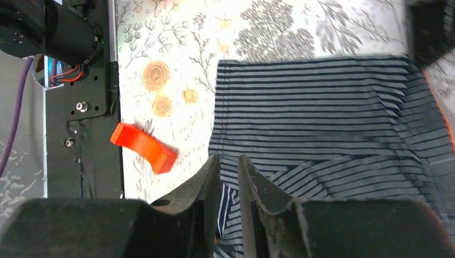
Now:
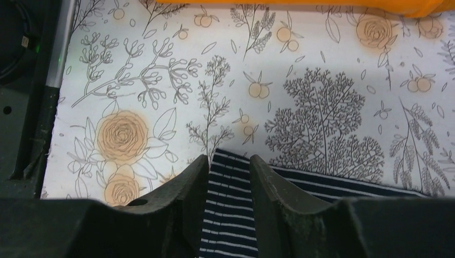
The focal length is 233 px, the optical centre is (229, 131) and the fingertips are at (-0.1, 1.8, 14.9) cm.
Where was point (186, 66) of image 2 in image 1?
[181, 24]
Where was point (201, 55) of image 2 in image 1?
[188, 15]
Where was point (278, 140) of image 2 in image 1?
[243, 49]
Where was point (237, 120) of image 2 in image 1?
[217, 45]
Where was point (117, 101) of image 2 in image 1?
[148, 57]
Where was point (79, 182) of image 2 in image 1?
[138, 108]
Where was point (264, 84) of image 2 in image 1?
[228, 19]
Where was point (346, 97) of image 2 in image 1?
[280, 9]
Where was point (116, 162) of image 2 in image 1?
[155, 91]
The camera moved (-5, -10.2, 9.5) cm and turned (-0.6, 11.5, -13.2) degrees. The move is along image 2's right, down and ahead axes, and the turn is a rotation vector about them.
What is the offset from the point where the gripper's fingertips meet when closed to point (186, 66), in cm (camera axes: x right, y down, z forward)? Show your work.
Same point in image 1: (181, 24)
Lens distortion: small
With the camera's turn undone = (181, 24) rotated by (0.6, -11.5, 13.2) degrees = (158, 1)
Shift in y = 1 - 66 = -65 px
Pixels from centre = 1 - 131 = -130 px
Depth = (focal length × move down - pixels from centre × move ahead) / shift = (233 × (-10.2) - (-130) × 9.5) / (-65) = (-2376.6 - (-1235)) / (-65) = -1141.6 / (-65) = 17.6 cm
Right of the camera = (x - centre x) × depth / focal length = (186 - 229) × 17.6 / 233 = -3.2 cm
Down from the camera = (y - centre y) × depth / focal length = (66 - 131) × 17.6 / 233 = -4.9 cm
From the fingertips = (right, down, depth) - fingertips = (-3.2, -4.9, 17.6) - (-0.1, 1.8, 14.9) = (-3.1, -6.7, 2.7) cm
Would the fingertips close on that exact spot? no
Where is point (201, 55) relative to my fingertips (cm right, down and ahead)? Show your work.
Same point in image 1: (188, 15)
Lens distortion: small
With the camera's turn undone = (188, 15) rotated by (0.6, -11.5, 13.2) degrees = (168, -6)
Shift in y = -6 - 55 = -61 px
Pixels from centre = -6 - 131 = -137 px
Depth = (focal length × move down - pixels from centre × move ahead) / shift = (233 × (-10.2) - (-137) × 9.5) / (-61) = (-2376.6 - (-1301.5)) / (-61) = -1075.1 / (-61) = 17.6 cm
Right of the camera = (x - centre x) × depth / focal length = (201 - 229) × 17.6 / 233 = -2.1 cm
Down from the camera = (y - centre y) × depth / focal length = (55 - 131) × 17.6 / 233 = -5.7 cm
From the fingertips = (right, down, depth) - fingertips = (-2.1, -5.7, 17.6) - (-0.1, 1.8, 14.9) = (-2.0, -7.5, 2.7) cm
Would the fingertips close on that exact spot? no
